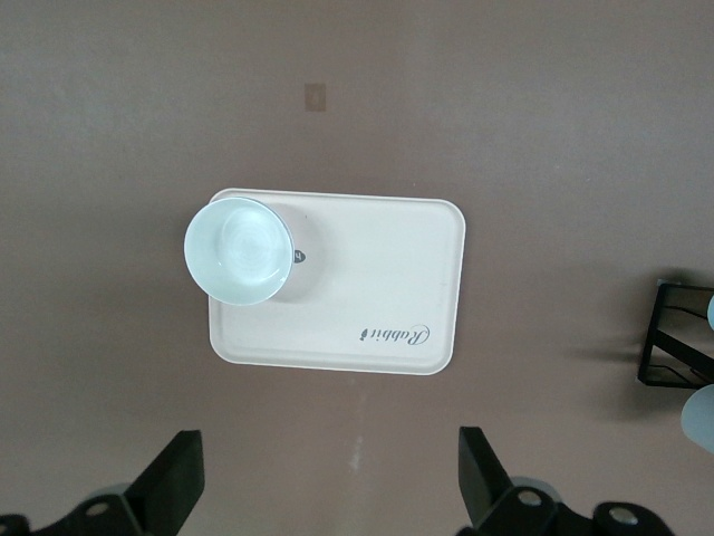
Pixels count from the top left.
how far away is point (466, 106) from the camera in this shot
19.0 inches
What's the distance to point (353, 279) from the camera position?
20.9 inches
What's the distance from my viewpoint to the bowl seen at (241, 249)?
20.1 inches
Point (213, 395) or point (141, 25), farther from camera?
point (213, 395)
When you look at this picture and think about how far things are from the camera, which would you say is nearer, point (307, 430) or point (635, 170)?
point (635, 170)
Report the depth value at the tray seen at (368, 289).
21.0 inches
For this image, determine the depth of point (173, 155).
19.9 inches
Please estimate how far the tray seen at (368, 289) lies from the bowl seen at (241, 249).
6.3 inches
